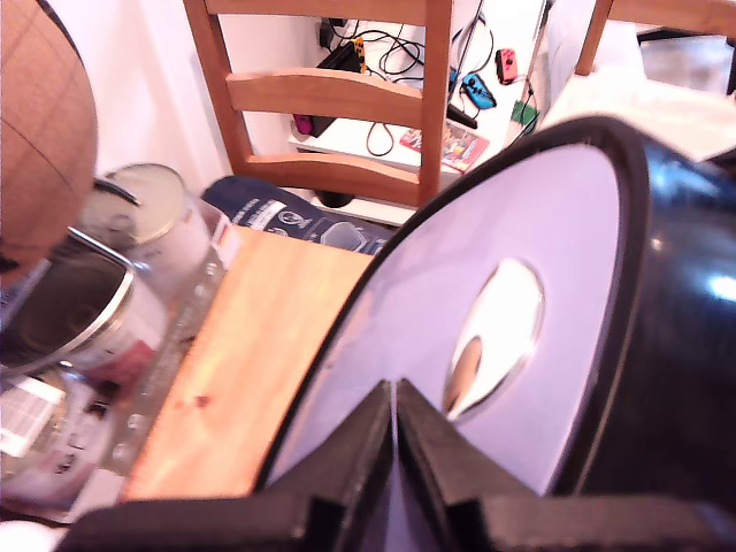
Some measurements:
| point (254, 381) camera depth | 20 inches. |
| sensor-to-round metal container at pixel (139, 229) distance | 19 inches. |
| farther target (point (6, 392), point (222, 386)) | Point (222, 386). |
